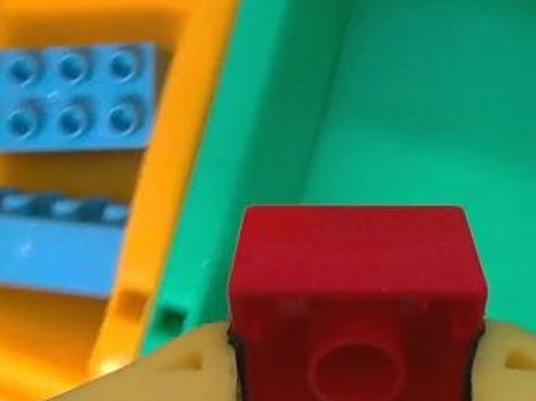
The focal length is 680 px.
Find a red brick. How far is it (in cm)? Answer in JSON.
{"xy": [355, 275], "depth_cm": 8.6}
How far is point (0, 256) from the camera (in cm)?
19.3
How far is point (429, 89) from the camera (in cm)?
21.4
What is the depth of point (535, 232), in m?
0.206
